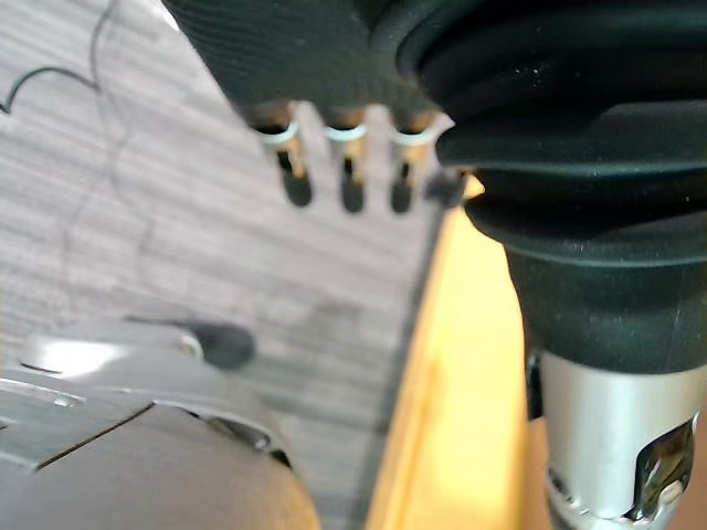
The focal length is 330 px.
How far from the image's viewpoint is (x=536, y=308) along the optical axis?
0.08 metres

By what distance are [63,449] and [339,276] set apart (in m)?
0.52

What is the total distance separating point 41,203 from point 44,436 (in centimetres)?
54.7

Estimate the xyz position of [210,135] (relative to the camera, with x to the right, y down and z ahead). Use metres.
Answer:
(-0.257, -0.236, 0.567)

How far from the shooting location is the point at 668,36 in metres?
0.04

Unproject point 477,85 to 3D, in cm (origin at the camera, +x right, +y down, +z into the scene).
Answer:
(2.1, -3.5, 6.2)

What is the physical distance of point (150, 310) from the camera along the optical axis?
490 mm

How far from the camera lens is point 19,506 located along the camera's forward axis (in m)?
0.06

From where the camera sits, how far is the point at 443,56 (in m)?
0.06

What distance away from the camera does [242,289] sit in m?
0.54

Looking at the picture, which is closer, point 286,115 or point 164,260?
point 286,115

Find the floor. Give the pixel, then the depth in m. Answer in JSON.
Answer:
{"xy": [143, 253], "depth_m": 0.500}

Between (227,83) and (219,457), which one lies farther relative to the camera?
(219,457)

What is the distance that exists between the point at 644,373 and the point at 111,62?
2.442 ft

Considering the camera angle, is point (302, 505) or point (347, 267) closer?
point (302, 505)

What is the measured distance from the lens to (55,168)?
48.2 cm

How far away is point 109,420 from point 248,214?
1.560ft

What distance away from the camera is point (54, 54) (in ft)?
1.66
